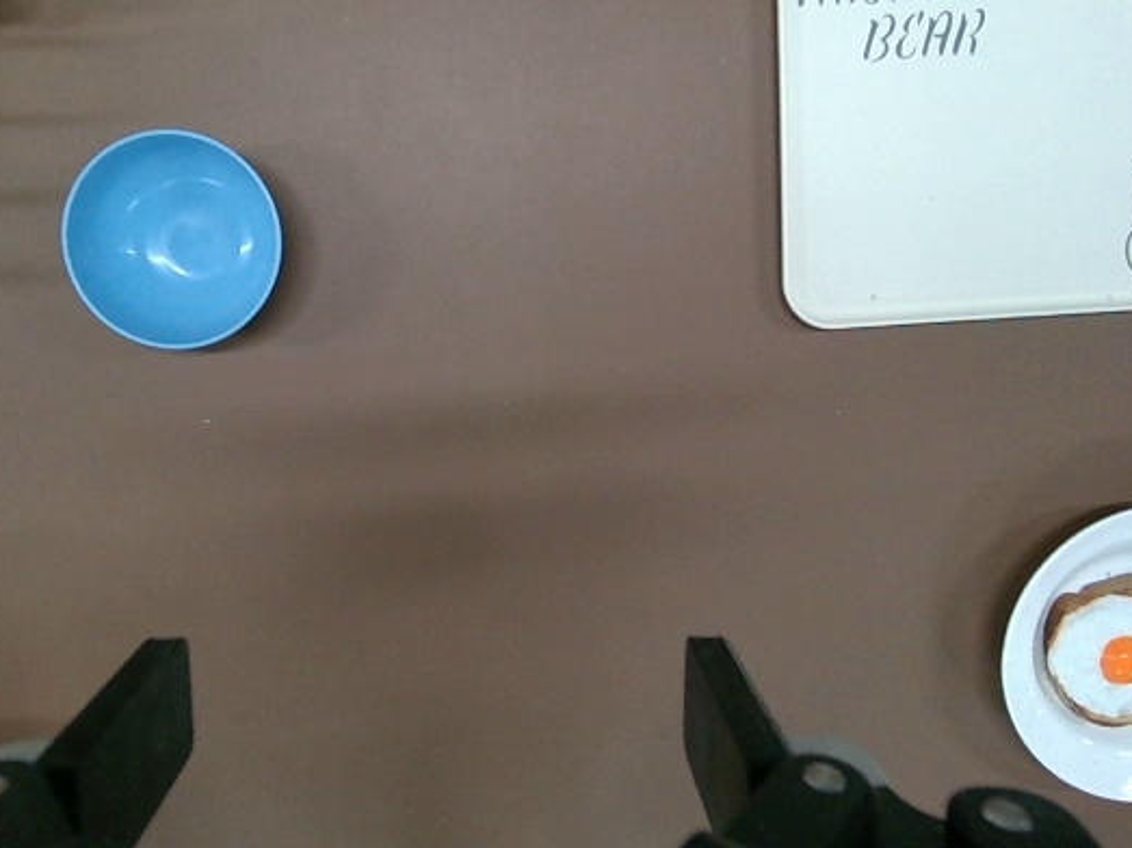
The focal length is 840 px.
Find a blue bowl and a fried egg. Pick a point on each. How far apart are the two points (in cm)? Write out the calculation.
Blue bowl: at (172, 221), depth ≈ 54.8 cm
Fried egg: at (1115, 652), depth ≈ 59.0 cm
Gap across the image ≈ 71.7 cm
Depth gap = 59.0 - 54.8 = 4.2 cm
Straight-line distance = sqrt(gap across the image^2 + depth gap^2) = sqrt(71.7^2 + 4.2^2) = 71.8 cm
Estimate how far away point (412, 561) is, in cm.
59.2
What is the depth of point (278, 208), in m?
0.561
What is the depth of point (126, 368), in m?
0.572
